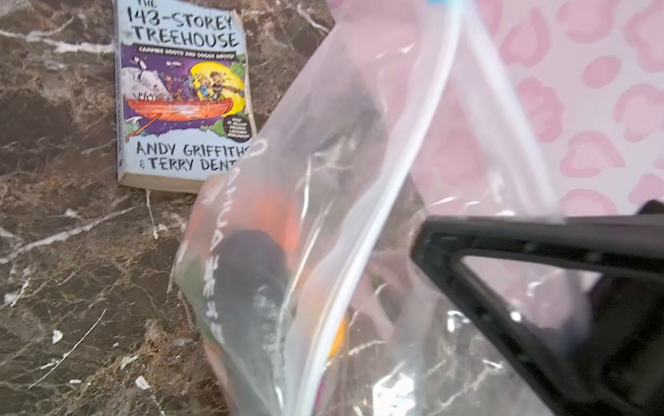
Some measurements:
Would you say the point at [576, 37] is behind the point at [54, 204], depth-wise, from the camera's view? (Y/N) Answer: Y.
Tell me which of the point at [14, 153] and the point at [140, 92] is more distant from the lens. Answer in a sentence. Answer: Comparing how far the point at [14, 153] and the point at [140, 92] are from the camera, the farther is the point at [140, 92].
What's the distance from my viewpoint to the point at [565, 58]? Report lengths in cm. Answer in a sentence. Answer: The distance between the lens and the point at [565, 58] is 52.4 cm.
